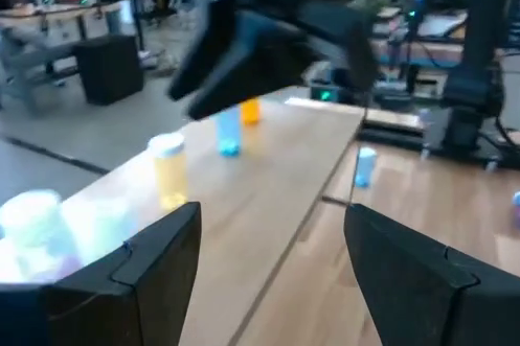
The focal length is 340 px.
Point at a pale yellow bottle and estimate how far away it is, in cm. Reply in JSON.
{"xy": [166, 143], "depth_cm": 26.1}
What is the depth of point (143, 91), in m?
3.512
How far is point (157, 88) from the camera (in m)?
3.589
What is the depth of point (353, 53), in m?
0.196
